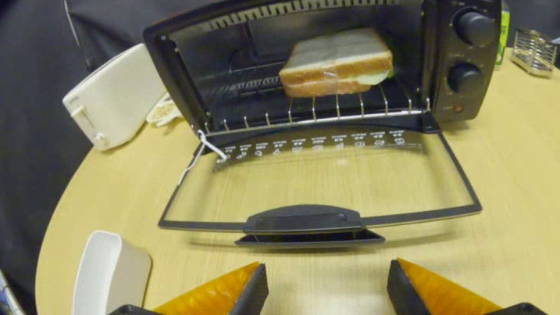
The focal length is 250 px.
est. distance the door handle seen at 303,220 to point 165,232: 0.17 meters
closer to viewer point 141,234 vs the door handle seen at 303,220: the door handle seen at 303,220
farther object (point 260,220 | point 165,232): point 165,232
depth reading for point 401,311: 0.10 meters
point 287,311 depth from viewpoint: 0.15 meters
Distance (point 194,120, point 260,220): 0.16 meters
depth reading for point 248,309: 0.11 meters
